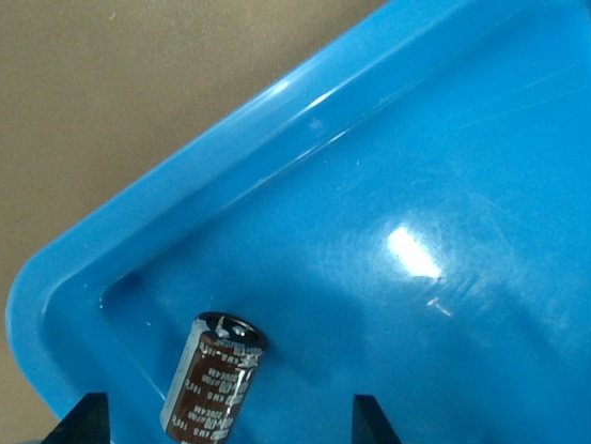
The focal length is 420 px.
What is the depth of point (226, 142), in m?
0.131
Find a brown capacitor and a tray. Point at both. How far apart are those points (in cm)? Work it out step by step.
Brown capacitor: at (214, 382), depth ≈ 14.9 cm
Tray: at (232, 161), depth ≈ 13.2 cm
Offset in the image plane ≈ 7.6 cm
Depth offset = 14.9 − 13.2 = 1.7 cm
Total distance = √(offset in the image plane² + depth offset²) = √(7.6² + 1.7²) = 7.8 cm
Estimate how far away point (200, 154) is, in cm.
13.2
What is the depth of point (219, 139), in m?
0.131
